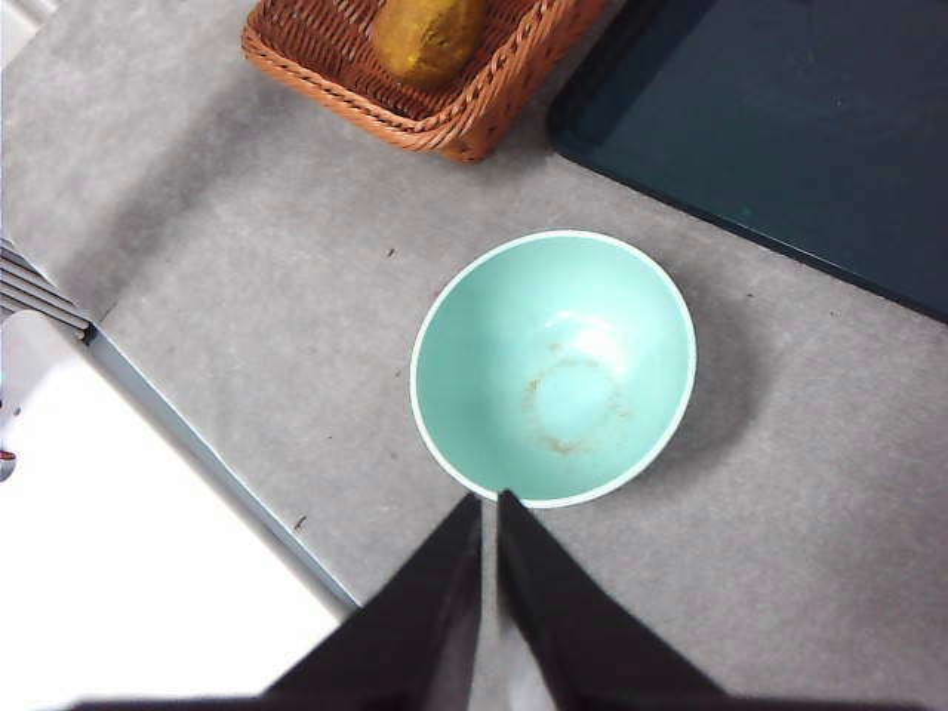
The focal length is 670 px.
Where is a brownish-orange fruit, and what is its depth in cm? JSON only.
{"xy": [427, 36], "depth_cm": 37.9}
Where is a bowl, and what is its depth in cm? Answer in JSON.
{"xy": [551, 368], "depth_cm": 32.8}
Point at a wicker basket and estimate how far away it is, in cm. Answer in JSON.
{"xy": [446, 113], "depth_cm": 32.9}
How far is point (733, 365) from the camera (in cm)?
30.3
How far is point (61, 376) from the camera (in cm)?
44.5
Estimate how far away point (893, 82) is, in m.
0.318
